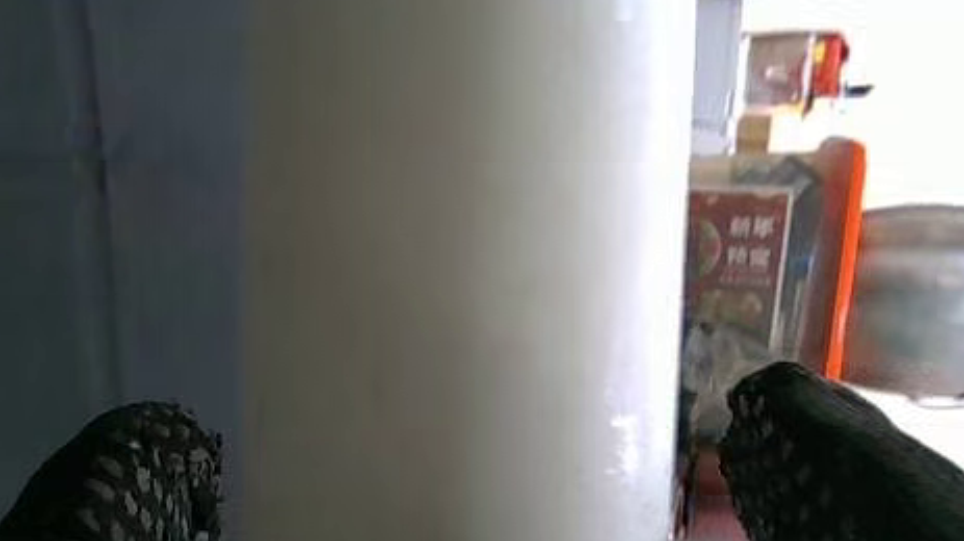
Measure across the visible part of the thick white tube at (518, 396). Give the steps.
Actual span ≈ 3.5 cm
Edges: (248, 390), (673, 400)
Span in the image = √((673 - 248)² + (400 - 390)²) = 425 px
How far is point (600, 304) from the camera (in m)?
0.066
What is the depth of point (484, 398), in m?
0.064
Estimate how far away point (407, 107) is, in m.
0.063
